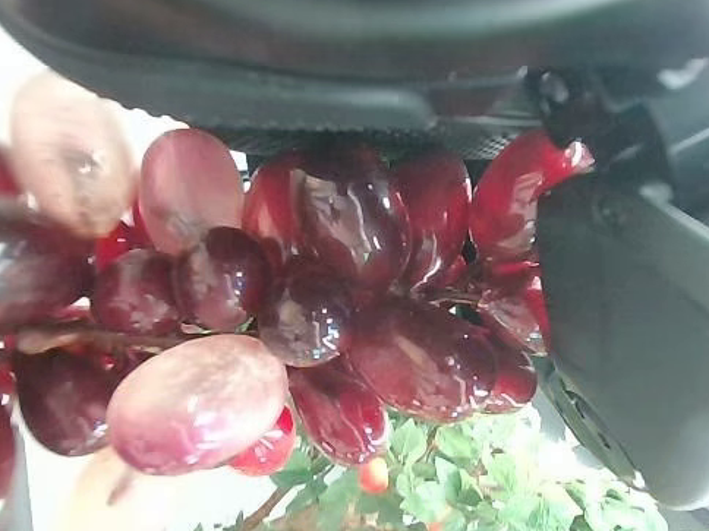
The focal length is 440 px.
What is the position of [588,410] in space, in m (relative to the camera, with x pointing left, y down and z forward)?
(-0.046, 0.029, 0.085)

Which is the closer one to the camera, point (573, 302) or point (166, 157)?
point (573, 302)

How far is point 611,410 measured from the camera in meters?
0.077

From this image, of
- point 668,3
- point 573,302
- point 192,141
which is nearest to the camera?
point 668,3

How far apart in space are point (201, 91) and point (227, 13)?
0.011m

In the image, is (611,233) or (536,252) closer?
(611,233)

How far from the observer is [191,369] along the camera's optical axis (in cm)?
8.6

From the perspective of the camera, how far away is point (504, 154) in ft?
0.279

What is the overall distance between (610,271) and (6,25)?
0.083 meters

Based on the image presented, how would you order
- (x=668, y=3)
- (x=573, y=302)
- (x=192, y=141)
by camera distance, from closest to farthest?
(x=668, y=3)
(x=573, y=302)
(x=192, y=141)

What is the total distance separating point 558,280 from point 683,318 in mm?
20

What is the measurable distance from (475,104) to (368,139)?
0.112 ft

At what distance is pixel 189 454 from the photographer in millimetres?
83

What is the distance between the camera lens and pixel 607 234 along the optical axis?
0.063 meters

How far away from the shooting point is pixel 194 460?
0.084 m

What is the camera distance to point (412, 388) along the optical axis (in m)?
0.090

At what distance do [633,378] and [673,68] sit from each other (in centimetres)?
4.6

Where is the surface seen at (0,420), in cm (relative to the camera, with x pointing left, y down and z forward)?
(7.9, 3.5, 10.1)

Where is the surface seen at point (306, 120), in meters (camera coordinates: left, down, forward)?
(0.007, -0.021, 0.065)

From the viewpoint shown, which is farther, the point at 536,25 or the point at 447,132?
the point at 447,132

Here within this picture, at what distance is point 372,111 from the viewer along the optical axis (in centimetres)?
6.2

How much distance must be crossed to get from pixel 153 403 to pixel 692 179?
0.092 meters

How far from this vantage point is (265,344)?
9.1cm
